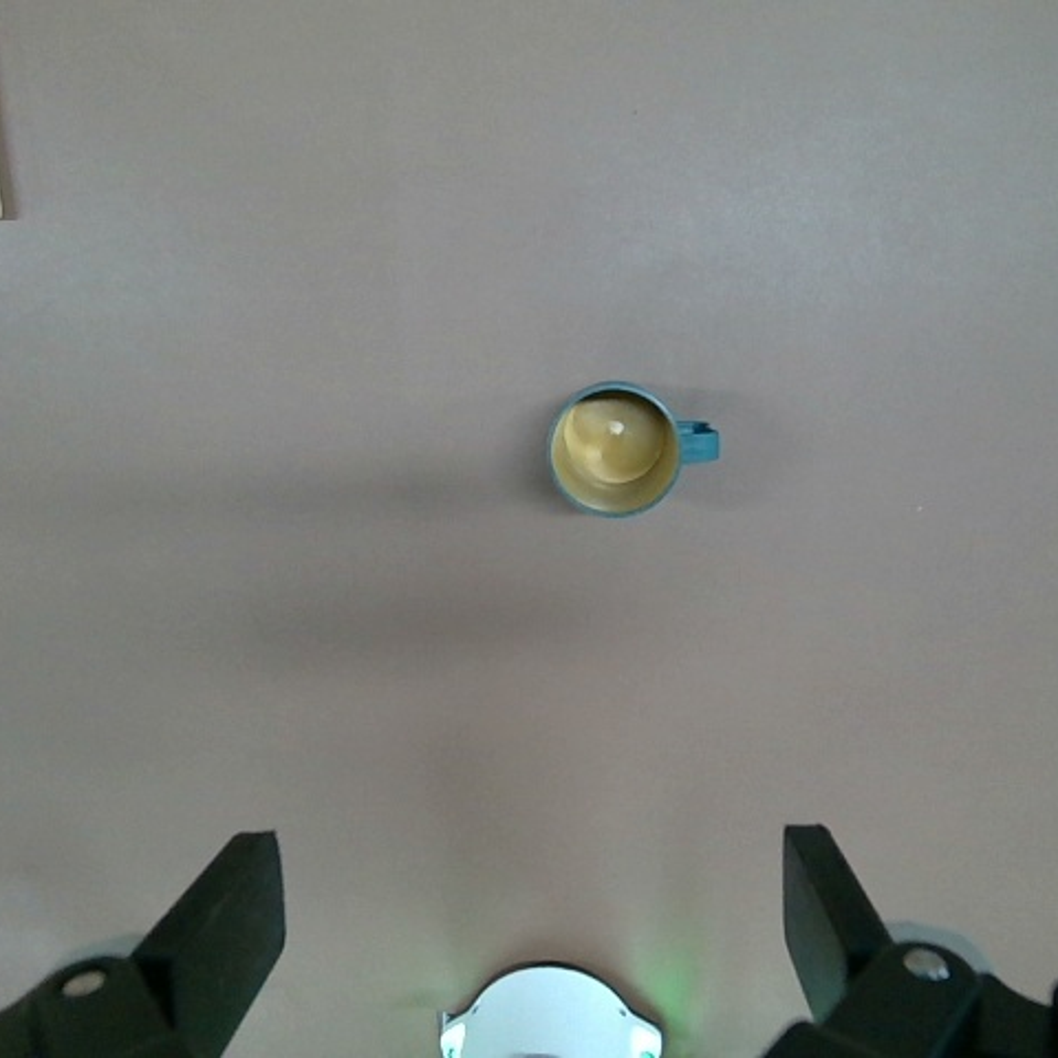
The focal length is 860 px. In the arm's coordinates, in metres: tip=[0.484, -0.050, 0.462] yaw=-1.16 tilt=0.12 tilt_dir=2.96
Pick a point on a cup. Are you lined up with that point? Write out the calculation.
Cup: pixel (620, 450)
Spot straight below the gripper: (610, 484)
Error right in the picture ≈ 0.007 m
Error up in the picture ≈ 0.022 m
Picture right, in the arm's axes = (cos(yaw), sin(yaw)) = (cos(-1.16), sin(-1.16)) = (0.399, -0.917)
Picture up, in the arm's axes = (-sin(yaw), cos(yaw)) = (0.917, 0.399)
Move = error right × picture right + error up × picture up = 0.007 × (0.399, -0.917) + 0.022 × (0.917, 0.399) = (0.023, 0.002) m
Target = tip + move = (0.484, -0.050) + (0.023, 0.002) = (0.507, -0.048) m
Length of the move = √(0.023² + 0.002²) = 0.023 m
Lined up (within 0.02 m)? 0.023 ≥ 0.02, so no
